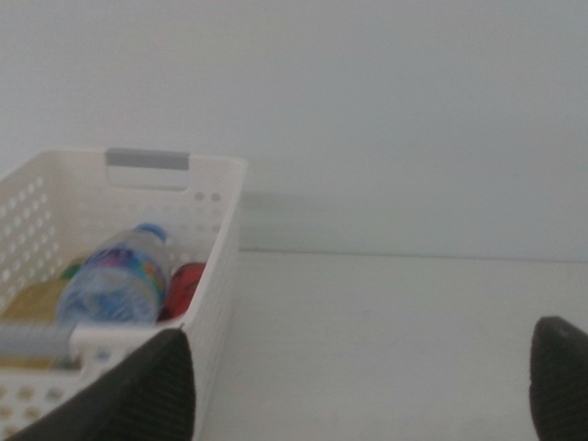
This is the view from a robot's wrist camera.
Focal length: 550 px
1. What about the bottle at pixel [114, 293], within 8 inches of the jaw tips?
Nope
